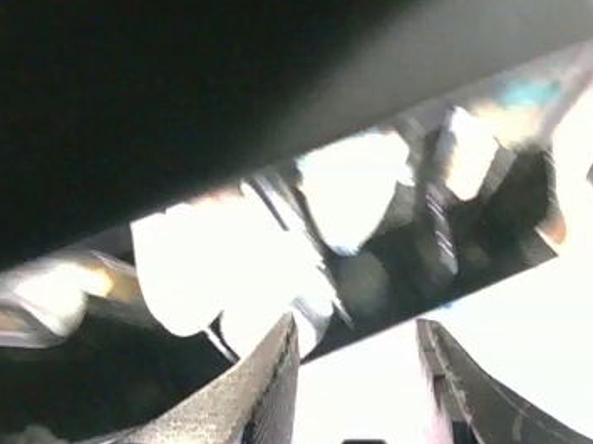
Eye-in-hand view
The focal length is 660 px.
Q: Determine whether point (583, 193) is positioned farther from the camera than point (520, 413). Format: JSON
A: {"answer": true}
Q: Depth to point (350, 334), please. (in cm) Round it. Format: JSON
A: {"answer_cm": 27}
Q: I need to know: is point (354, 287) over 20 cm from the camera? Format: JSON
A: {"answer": true}
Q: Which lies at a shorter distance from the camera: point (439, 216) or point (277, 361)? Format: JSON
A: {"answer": "point (277, 361)"}
